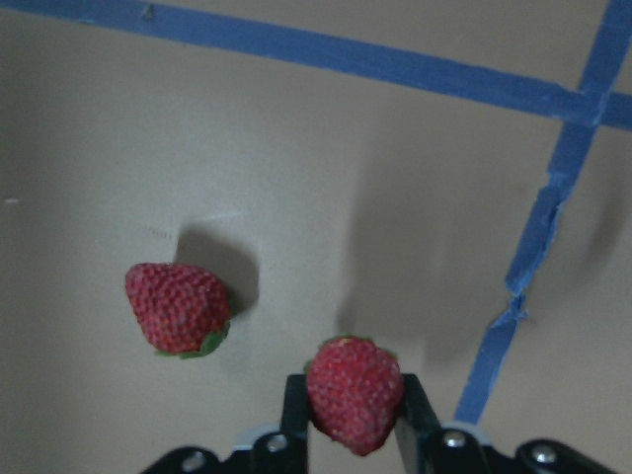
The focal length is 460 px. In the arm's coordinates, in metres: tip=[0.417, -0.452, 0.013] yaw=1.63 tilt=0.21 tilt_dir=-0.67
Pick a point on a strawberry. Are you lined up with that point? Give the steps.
Strawberry: at (354, 375)
Spot straight below the gripper: (352, 403)
Error right in the image ≈ 0.002 m
Error up in the image ≈ 0.022 m
Image right, in the arm's axes = (cos(yaw), sin(yaw)) = (cos(1.63), sin(1.63)) = (-0.059, 0.998)
Image up, in the arm's axes = (-sin(yaw), cos(yaw)) = (-0.998, -0.059)
Move = error right * image right + error up * image up = 0.002 * (-0.059, 0.998) + 0.022 * (-0.998, -0.059) = (-0.022, 0.001) m
Target = tip + move = (0.417, -0.452) + (-0.022, 0.001) = (0.395, -0.451) m
Length of the move = sqrt((-0.022)^2 + 0.001^2) = 0.022 m
Lined up (within 0.02 m)? 0.022 >= 0.02, so no
